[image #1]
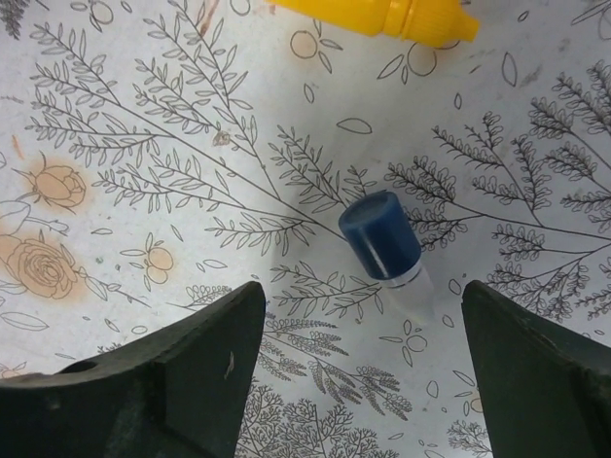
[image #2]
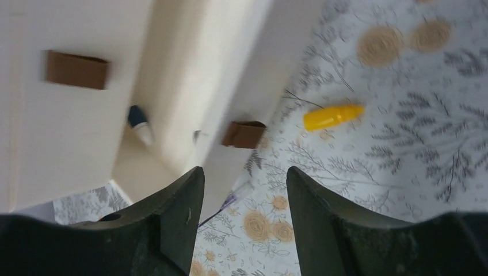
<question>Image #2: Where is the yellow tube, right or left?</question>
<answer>Right.</answer>
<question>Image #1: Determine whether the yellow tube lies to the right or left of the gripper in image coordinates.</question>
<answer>Right.</answer>
